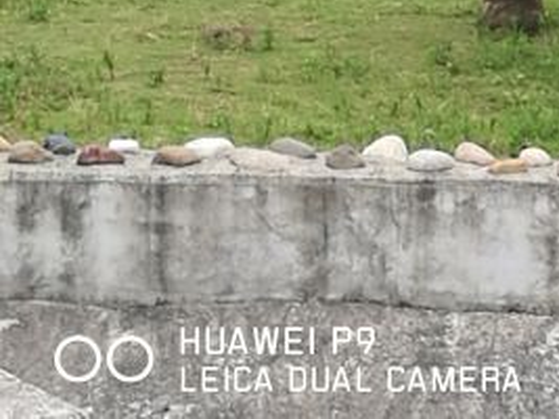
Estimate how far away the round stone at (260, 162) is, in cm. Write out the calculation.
Endpoints: (226, 159), (294, 163)
True size ~ 15.2 cm
Apparent size = sqrt((294 - 226)**2 + (163 - 159)**2) = 68 px
Focal length ~ 5680 px
Depth = focal length * true size / apparent size = 5680 * 15.2 / 68 = 1269.6 cm
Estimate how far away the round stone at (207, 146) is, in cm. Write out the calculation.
Endpoints: (186, 148), (233, 145)
True size ~ 10.8 cm
Apparent size = sqrt((233 - 186)**2 + (148 - 145)**2) = 47 px
Depth = focal length * true size / apparent size = 5680 * 10.8 / 47 = 1305.2 cm
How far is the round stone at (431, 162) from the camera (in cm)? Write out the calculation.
Endpoints: (407, 163), (455, 163)
True size ~ 10.7 cm
Apparent size = 455 - 407 = 48 px
Depth = focal length * true size / apparent size = 5680 * 10.7 / 48 = 1266.2 cm
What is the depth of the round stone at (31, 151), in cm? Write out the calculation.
Endpoints: (6, 155), (51, 155)
True size ~ 10.1 cm
Apparent size = 51 - 6 = 45 px
Depth = focal length * true size / apparent size = 5680 * 10.1 / 45 = 1274.8 cm
